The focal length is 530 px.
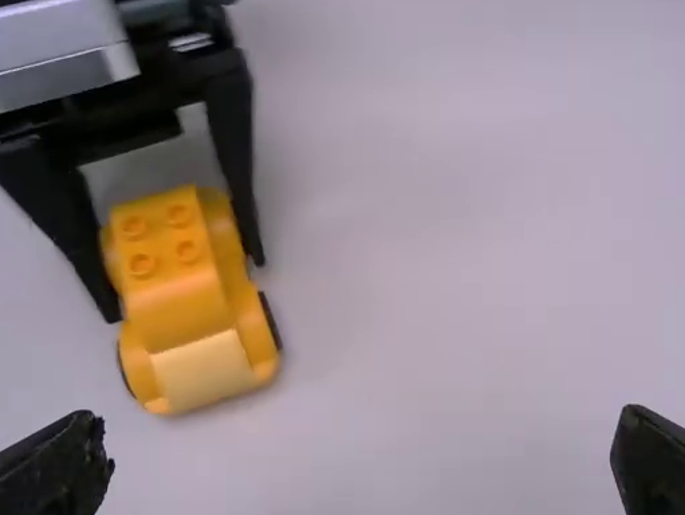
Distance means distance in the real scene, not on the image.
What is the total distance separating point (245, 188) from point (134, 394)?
90 mm

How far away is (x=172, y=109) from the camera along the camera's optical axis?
0.202 m

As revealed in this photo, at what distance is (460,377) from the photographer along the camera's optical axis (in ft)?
0.747

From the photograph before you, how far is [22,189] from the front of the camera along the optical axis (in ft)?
0.616

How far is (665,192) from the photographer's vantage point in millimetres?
276

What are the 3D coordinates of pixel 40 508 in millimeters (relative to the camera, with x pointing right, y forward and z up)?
(-45, 80, -38)

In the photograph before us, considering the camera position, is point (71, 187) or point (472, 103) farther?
point (472, 103)

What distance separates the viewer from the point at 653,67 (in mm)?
321

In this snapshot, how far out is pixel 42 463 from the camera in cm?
7.9

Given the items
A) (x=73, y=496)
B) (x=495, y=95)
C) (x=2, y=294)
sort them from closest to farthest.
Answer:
(x=73, y=496)
(x=2, y=294)
(x=495, y=95)

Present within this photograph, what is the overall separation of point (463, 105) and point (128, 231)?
0.199 metres

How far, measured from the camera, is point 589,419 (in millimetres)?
220

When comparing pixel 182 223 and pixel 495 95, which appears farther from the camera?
pixel 495 95

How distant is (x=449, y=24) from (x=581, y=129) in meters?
0.109

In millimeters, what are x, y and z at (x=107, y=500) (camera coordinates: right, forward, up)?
(-90, 203, -93)

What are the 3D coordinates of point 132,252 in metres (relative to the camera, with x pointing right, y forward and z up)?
(-0.075, 0.190, 0.002)

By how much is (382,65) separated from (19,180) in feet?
0.683

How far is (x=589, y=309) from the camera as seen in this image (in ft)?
0.800

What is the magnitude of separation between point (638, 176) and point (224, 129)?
0.221 meters

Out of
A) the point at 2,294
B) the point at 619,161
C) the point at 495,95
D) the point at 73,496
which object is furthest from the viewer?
the point at 495,95

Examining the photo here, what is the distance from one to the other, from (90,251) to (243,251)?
0.059 meters

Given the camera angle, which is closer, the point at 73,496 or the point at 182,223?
the point at 73,496

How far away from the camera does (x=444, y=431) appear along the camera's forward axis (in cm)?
21.7
